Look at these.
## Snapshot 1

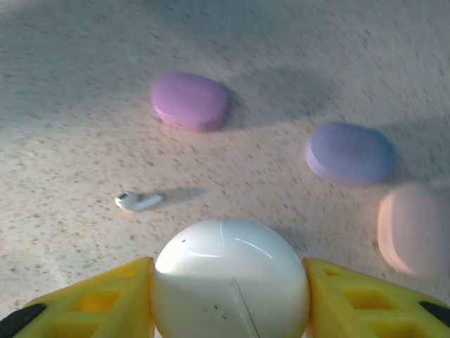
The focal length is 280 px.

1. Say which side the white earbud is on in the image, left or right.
Left.
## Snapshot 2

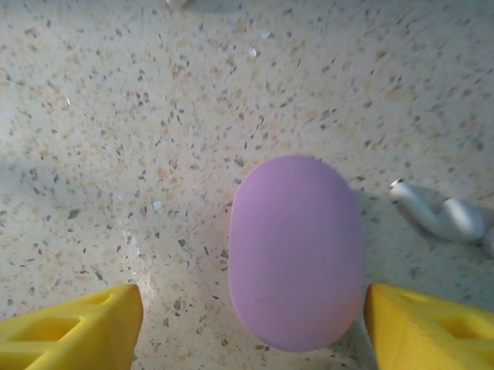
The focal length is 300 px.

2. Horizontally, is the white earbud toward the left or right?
Right.
